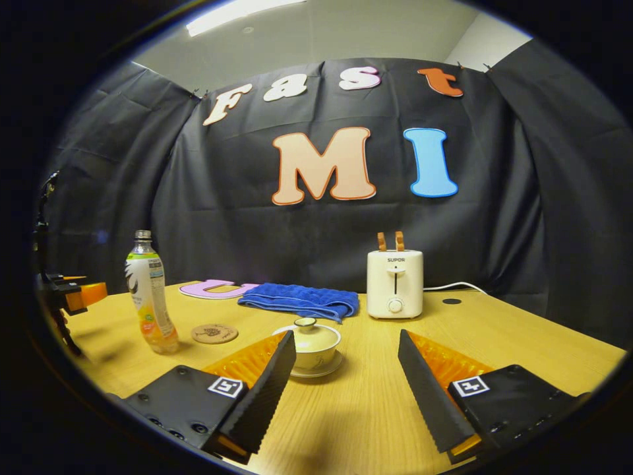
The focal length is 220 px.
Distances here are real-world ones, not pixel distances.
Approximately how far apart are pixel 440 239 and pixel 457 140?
463 mm

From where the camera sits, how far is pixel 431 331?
1.142ft

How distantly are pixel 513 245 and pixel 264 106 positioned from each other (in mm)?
1349

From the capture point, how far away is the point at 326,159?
2.457 feet

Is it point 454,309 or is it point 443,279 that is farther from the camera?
point 443,279

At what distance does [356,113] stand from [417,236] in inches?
24.35

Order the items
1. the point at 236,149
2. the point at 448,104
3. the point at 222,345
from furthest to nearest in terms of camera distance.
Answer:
1. the point at 236,149
2. the point at 448,104
3. the point at 222,345

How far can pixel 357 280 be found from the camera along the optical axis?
751mm

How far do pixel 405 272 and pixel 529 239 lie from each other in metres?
0.614

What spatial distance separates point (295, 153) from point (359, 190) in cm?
31.8

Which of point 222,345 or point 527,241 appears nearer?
point 222,345

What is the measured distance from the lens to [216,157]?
955 millimetres

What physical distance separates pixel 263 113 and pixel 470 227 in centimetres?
109.5

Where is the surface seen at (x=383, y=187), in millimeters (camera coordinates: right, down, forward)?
(234, -206, 701)

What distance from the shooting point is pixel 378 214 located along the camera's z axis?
711mm

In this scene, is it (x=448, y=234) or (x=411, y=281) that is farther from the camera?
(x=448, y=234)

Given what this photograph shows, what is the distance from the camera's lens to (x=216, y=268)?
0.943 meters

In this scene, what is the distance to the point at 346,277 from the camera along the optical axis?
763 mm

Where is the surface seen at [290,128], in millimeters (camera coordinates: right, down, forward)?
(-131, -535, 808)

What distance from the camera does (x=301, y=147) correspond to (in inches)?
30.73

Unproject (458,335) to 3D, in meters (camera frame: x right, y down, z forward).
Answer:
(0.269, 0.219, 0.299)

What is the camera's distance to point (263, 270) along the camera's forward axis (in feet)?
2.852

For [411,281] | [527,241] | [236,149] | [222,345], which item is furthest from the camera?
[236,149]
